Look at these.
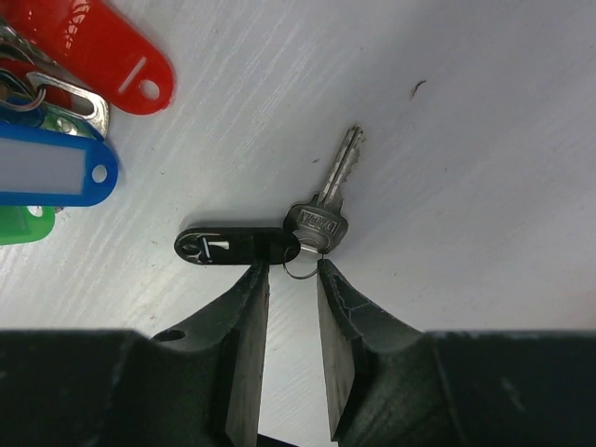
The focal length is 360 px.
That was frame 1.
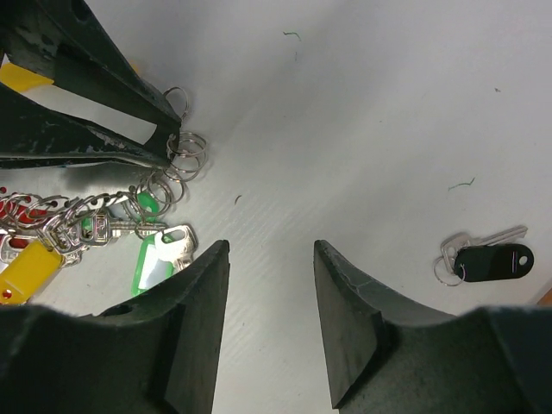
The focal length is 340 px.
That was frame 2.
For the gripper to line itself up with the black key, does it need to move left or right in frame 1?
Left.

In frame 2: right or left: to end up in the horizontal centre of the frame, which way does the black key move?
Left.

